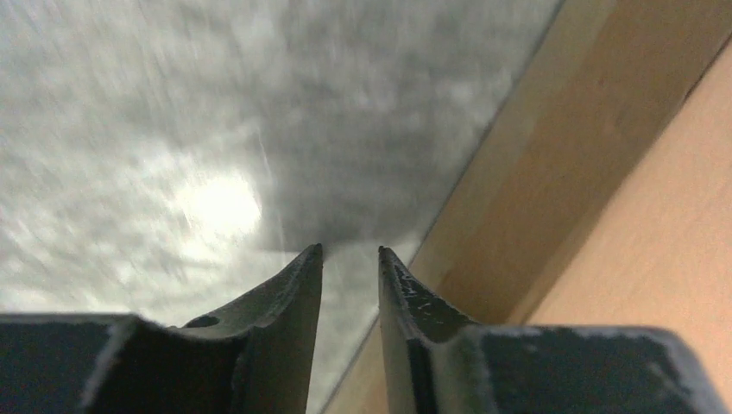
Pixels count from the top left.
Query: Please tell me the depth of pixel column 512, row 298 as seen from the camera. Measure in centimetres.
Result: 12.0 centimetres.
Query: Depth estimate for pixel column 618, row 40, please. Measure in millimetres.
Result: 120 millimetres.
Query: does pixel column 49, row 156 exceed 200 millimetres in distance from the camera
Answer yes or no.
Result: No.
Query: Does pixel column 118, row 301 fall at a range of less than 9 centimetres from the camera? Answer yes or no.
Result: No.
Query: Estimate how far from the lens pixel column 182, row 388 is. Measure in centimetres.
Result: 4.2 centimetres.
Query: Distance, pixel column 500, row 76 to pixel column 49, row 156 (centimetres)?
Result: 15.4 centimetres.
